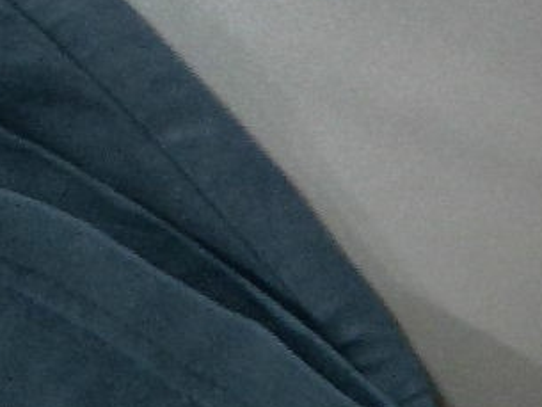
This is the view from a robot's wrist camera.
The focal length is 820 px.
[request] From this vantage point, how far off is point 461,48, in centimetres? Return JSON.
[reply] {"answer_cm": 16}
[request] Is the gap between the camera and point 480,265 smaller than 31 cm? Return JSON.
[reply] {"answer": true}
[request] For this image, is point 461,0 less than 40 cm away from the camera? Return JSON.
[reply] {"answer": true}
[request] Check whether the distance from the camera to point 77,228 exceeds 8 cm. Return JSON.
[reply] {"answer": true}
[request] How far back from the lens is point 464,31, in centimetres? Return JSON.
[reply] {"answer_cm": 16}
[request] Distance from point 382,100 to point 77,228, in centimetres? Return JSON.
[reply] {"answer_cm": 7}
